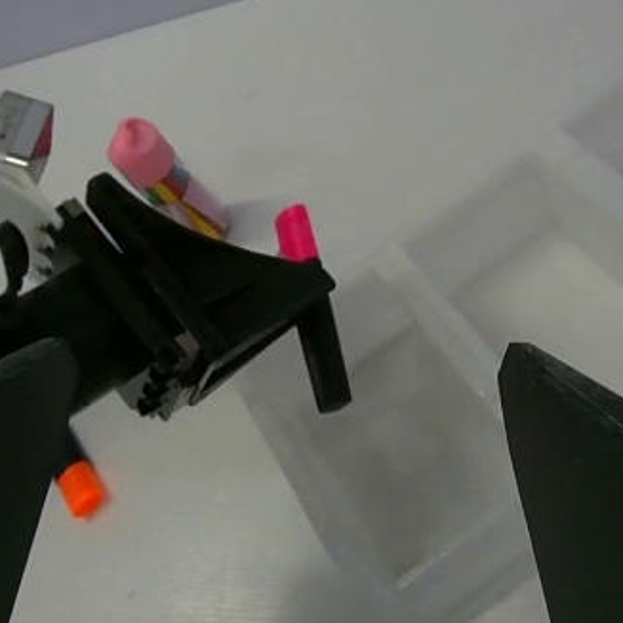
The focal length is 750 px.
- how far do the fingers have to go forward to get to the orange cap
- 13.9 cm more.
- Does aligning the hand with the orange cap involve moving right? Return a boolean.
- False
